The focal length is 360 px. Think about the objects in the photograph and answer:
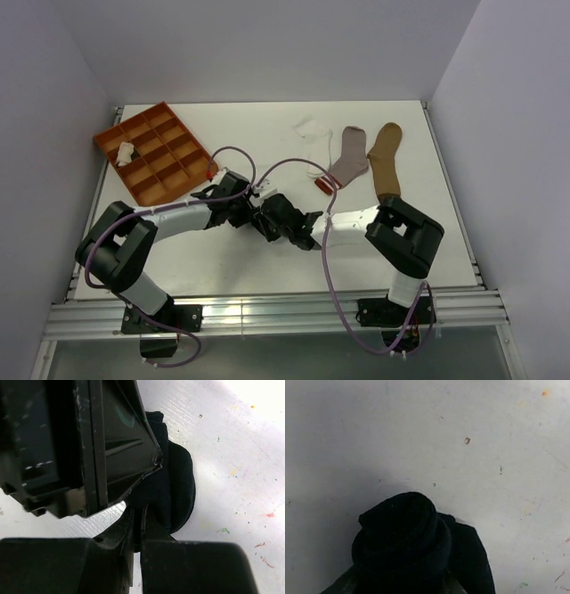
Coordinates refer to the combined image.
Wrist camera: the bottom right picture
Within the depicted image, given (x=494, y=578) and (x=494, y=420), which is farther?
(x=494, y=578)

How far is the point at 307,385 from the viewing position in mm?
118

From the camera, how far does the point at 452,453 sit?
15.4 centimetres

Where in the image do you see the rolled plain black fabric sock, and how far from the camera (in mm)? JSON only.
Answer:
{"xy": [402, 532], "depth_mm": 131}

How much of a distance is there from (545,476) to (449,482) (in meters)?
0.057

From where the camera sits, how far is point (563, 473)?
0.630ft

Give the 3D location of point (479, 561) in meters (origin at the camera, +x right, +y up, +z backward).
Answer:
(0.023, -0.034, -0.161)

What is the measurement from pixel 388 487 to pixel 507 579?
99mm

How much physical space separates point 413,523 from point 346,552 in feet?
0.112

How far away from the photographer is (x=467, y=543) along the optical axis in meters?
0.159

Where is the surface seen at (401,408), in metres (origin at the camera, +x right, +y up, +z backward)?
(-0.010, 0.029, -0.136)

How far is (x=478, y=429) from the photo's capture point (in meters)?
0.156

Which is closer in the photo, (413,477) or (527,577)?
(413,477)

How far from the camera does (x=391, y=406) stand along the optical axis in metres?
0.134

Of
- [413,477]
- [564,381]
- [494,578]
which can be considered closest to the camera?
[413,477]

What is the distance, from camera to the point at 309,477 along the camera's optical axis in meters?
0.128

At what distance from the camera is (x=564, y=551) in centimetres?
21.7

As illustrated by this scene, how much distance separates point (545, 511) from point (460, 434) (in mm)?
74
